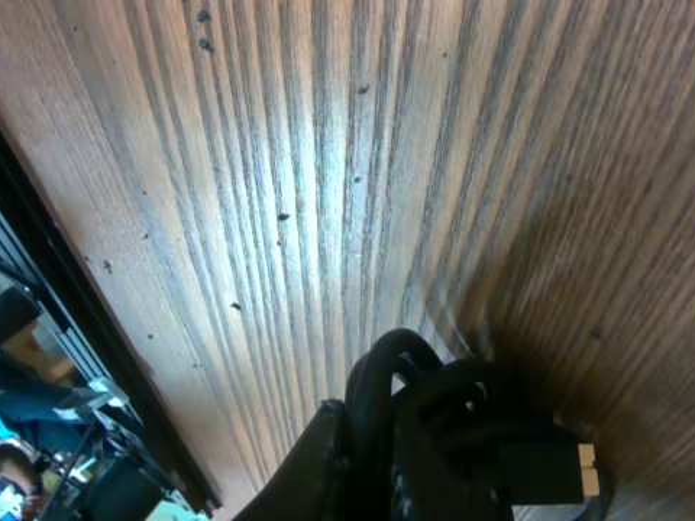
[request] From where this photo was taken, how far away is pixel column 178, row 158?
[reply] 15.7 cm
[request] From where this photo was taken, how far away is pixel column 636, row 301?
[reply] 9.9 cm
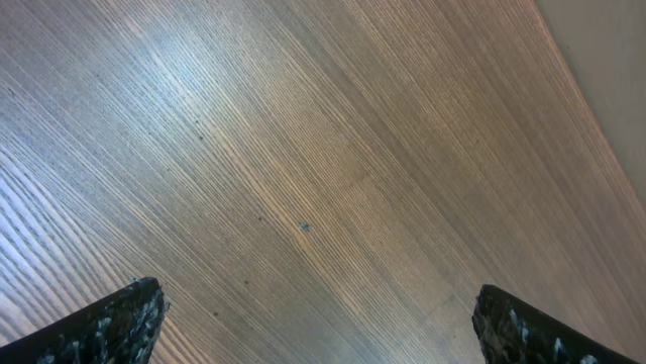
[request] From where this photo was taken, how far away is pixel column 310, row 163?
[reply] 30.9 cm
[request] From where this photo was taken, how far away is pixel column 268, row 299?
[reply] 30.2 cm
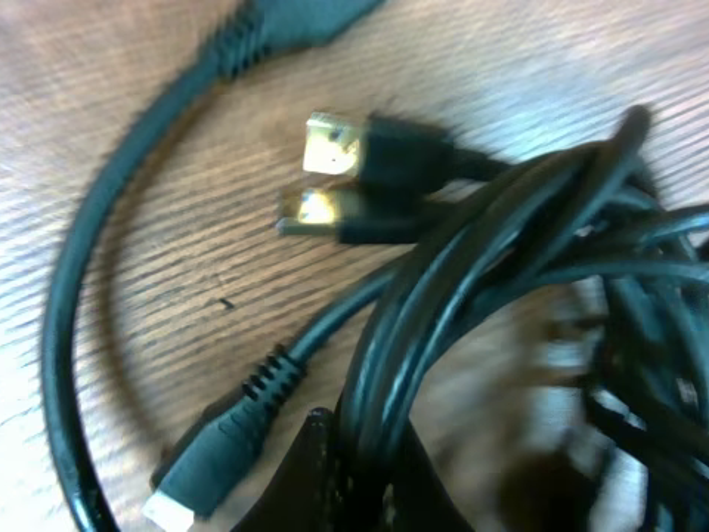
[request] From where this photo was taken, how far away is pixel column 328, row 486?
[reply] 7.1 cm
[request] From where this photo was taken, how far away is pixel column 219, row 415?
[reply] 10.0 cm
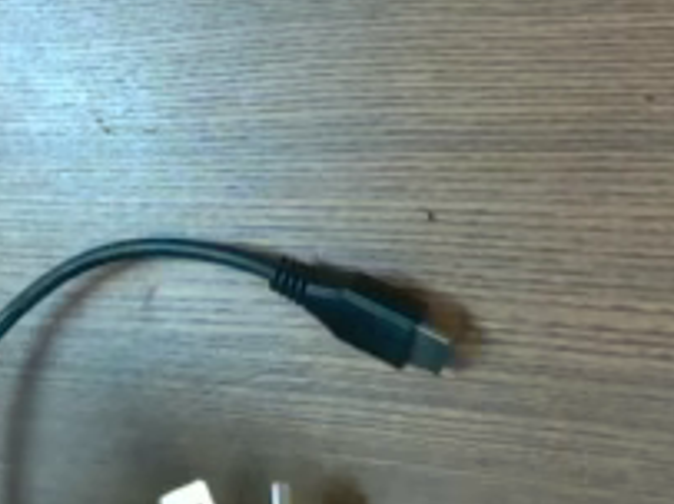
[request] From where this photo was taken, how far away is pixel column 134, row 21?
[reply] 31.8 cm
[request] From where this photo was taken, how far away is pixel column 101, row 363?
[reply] 32.3 cm
